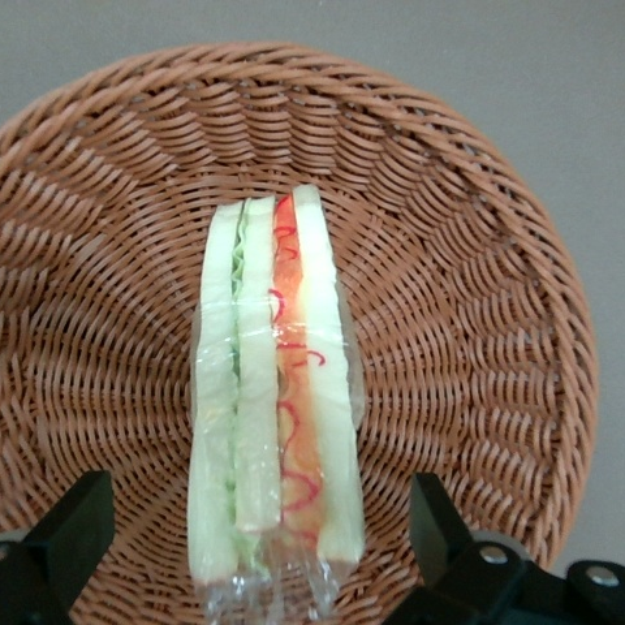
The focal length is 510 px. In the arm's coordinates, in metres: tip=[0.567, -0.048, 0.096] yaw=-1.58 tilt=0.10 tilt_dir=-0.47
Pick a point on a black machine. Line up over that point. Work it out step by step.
Black machine: pixel (26, 582)
Going straight down, the gripper lands at: (265, 481)
Gap right in the picture ~ -0.043 m
Gap up in the picture ~ 0.008 m (measured parallel to the ground, though from here the point appears below the landing spot)
Picture right, in the arm's axes = (cos(yaw), sin(yaw)) = (cos(-1.58), sin(-1.58)) = (-0.009, -1.000)
Picture up, in the arm's axes = (-sin(yaw), cos(yaw)) = (1.000, -0.009)
Move = gap right * picture right + gap up * picture up = -0.043 * (-0.009, -1.000) + 0.008 * (1.000, -0.009) = (0.008, 0.043) m
New position = tip + move = (0.567, -0.048) + (0.008, 0.043) = (0.575, -0.005) m
Distance to move = sqrt(0.008**2 + 0.043**2) = 0.044 m
Already lined up (within 0.02 m)? 0.044 >= 0.02, so no
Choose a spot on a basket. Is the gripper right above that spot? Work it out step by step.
Basket: pixel (46, 293)
Going straight down, the gripper lands at: (265, 481)
Gap right in the picture ~ -0.106 m
Gap up in the picture ~ 0.060 m
Picture right, in the arm's axes = (cos(yaw), sin(yaw)) = (cos(-1.58), sin(-1.58)) = (-0.009, -1.000)
Picture up, in the arm's axes = (-sin(yaw), cos(yaw)) = (1.000, -0.009)
Move = gap right * picture right + gap up * picture up = -0.106 * (-0.009, -1.000) + 0.060 * (1.000, -0.009) = (0.061, 0.105) m
New position = tip + move = (0.567, -0.048) + (0.061, 0.105) = (0.628, 0.057) m
Distance to move = sqrt(0.061**2 + 0.105**2) = 0.121 m
Lined up (within 0.02 m)? 0.121 >= 0.02, so no
